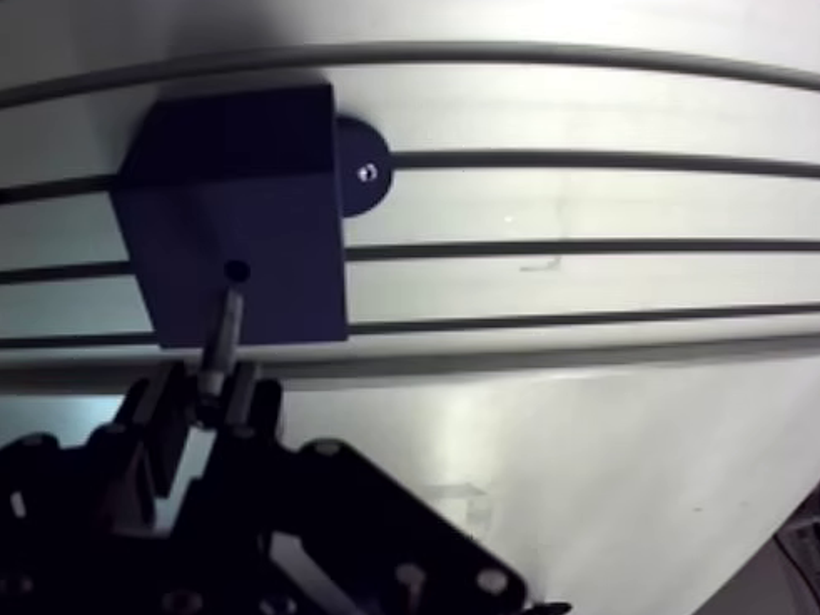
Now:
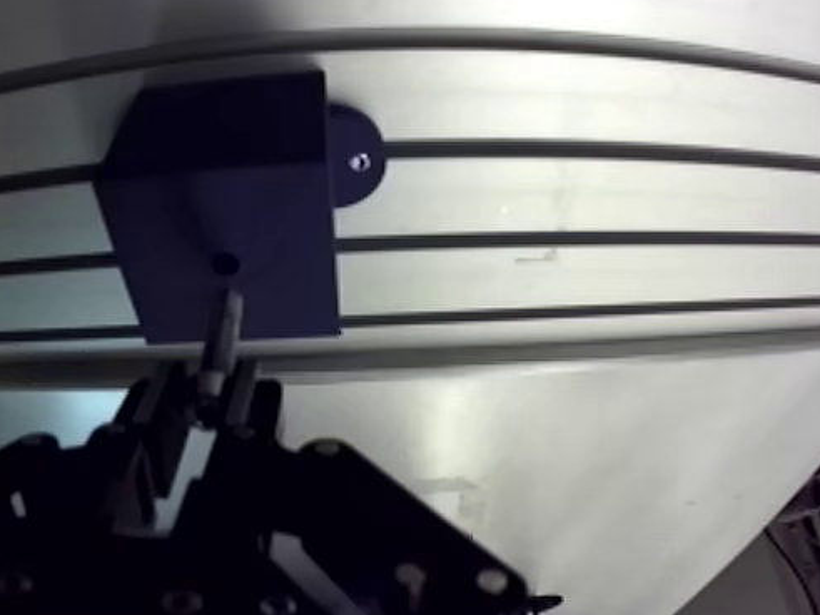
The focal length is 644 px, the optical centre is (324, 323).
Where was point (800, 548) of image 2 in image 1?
[812, 558]
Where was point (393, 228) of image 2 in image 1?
[399, 237]
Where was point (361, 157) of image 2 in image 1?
[368, 168]
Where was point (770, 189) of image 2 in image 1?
[772, 197]
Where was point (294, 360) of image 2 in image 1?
[304, 366]
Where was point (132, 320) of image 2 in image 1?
[147, 326]
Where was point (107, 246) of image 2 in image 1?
[123, 254]
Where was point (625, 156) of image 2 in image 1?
[627, 165]
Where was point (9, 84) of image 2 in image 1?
[26, 96]
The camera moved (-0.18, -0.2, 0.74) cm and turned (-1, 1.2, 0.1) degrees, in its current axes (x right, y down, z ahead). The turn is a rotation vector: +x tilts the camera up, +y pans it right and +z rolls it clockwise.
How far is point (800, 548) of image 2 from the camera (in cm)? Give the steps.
Same point in image 1: (812, 558)
Lens distortion: too large to triangulate
Depth: about 164.3 cm
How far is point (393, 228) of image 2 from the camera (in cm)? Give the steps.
Same point in image 1: (399, 237)
Lens distortion: small
Corrected for the turn = (399, 237) rotated by (1, -1.2, -0.1) degrees = (385, 226)
Parallax in x = 385 - 393 = -8 px, too small to triangulate
Depth: about 28.8 cm
